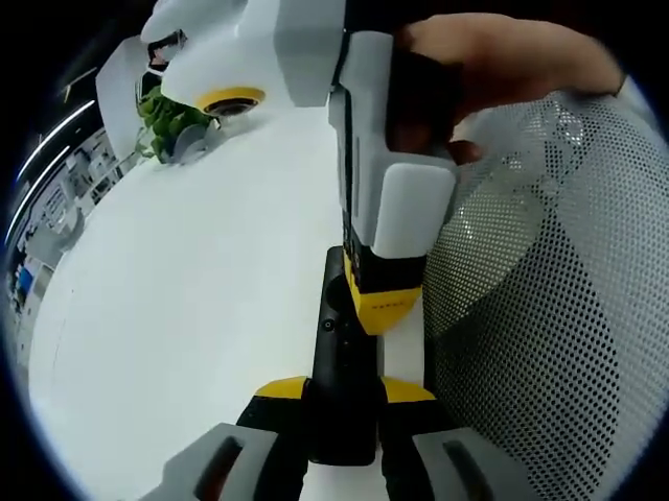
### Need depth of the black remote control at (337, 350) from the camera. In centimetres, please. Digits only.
10.9

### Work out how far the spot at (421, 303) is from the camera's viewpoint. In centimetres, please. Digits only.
15.9

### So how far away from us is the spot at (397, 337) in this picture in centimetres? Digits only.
14.3

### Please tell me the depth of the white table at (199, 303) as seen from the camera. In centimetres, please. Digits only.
16.1

